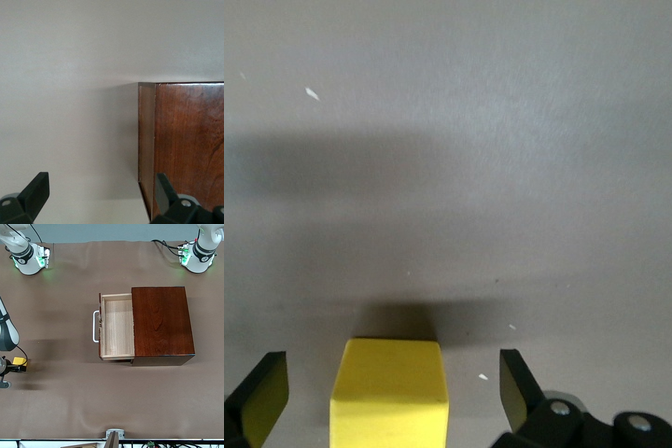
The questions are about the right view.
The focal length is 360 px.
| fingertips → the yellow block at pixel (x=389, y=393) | 1.6 centimeters. |
